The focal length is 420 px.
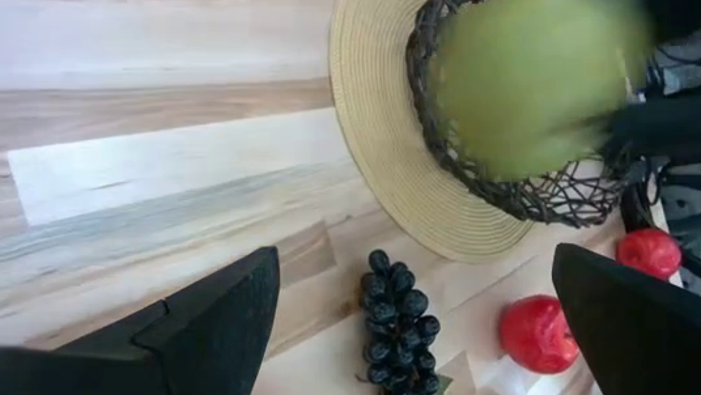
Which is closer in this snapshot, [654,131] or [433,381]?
[654,131]

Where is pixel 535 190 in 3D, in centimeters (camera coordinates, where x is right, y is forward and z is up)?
(21.9, 48.7, 0.8)

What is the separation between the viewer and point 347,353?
13.75 inches

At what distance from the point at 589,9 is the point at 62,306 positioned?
0.30m

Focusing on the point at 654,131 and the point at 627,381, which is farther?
the point at 654,131

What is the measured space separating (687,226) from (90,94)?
282.5 cm

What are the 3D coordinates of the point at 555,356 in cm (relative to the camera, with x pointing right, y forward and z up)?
(20.4, 41.0, -15.9)

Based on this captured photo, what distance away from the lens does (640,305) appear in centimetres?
7.1

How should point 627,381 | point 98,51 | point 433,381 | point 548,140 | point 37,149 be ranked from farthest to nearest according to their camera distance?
point 433,381
point 98,51
point 37,149
point 548,140
point 627,381

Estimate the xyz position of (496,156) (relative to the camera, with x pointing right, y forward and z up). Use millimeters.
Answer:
(55, 156, 15)

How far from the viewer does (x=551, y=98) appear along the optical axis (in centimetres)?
13.8

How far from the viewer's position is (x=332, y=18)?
38.8 centimetres

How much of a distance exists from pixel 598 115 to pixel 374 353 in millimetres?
253

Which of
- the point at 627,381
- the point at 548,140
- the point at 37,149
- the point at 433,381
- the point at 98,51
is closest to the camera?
the point at 627,381

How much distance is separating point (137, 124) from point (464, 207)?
31.8 centimetres

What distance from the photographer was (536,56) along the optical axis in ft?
0.45

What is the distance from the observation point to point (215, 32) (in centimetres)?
32.4

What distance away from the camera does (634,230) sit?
26.55 inches

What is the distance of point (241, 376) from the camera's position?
0.09 metres

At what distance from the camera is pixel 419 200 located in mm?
416

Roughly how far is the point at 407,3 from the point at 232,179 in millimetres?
278

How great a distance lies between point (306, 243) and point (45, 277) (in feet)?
0.55

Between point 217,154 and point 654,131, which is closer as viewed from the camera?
point 654,131
